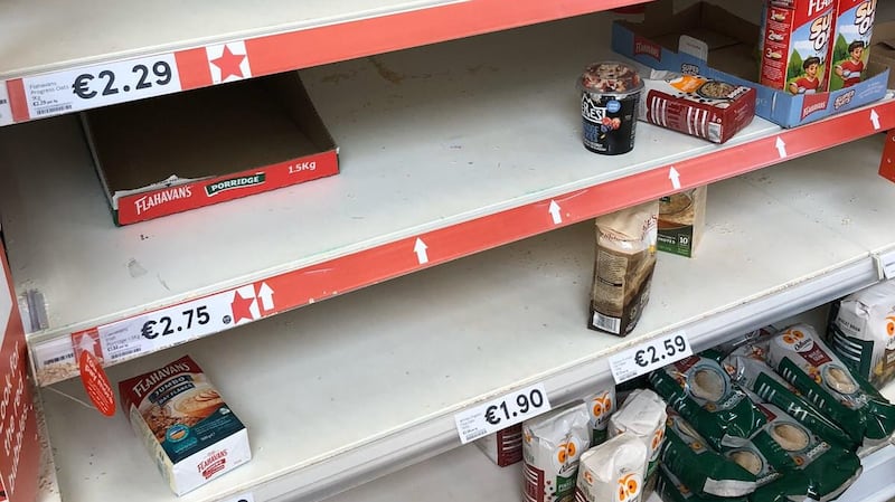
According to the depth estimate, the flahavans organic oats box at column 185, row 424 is 1.74 m from the camera.
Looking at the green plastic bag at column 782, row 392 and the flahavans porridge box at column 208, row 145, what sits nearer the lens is the flahavans porridge box.
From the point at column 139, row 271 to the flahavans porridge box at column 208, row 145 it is 0.26 m.
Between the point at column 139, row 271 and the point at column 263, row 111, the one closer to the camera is the point at column 139, row 271.
